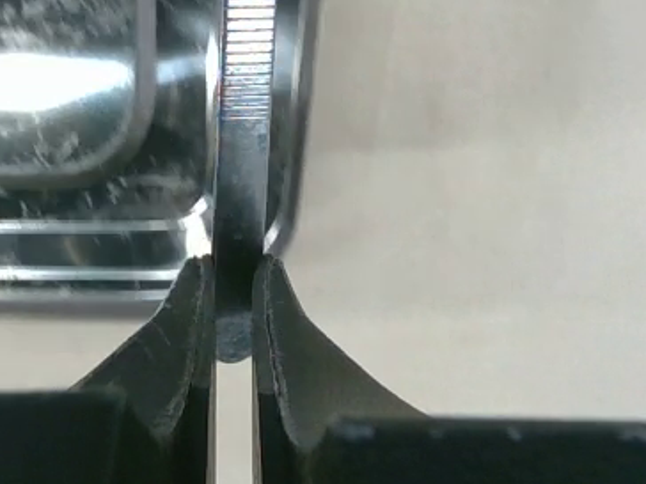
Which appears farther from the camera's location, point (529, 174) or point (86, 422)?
point (529, 174)

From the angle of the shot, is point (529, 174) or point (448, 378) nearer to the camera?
point (529, 174)

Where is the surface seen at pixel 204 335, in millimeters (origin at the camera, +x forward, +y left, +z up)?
(100, 17, -13)

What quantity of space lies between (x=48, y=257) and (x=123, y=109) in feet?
0.159

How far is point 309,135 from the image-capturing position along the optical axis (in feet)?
0.574

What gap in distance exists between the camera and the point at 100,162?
0.168m

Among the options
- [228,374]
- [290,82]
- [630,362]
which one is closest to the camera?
[290,82]

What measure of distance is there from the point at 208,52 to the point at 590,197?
11.3cm

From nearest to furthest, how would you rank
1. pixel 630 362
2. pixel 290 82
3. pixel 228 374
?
pixel 290 82, pixel 228 374, pixel 630 362

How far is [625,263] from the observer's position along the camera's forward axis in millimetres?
217

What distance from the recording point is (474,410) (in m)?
0.035

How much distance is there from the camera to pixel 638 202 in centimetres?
20.5

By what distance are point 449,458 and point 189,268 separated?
0.358ft

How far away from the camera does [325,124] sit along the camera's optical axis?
175mm

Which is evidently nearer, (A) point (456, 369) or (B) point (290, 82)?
(B) point (290, 82)

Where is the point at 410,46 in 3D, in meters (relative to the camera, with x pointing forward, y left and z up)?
(0.167, -0.021, 0.047)

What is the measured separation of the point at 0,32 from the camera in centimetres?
14.7

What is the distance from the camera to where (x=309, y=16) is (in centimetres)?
15.5

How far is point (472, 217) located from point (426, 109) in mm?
37

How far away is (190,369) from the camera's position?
0.287 feet

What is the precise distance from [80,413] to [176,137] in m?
0.141

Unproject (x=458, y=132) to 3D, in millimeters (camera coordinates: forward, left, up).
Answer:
(183, -34, 28)
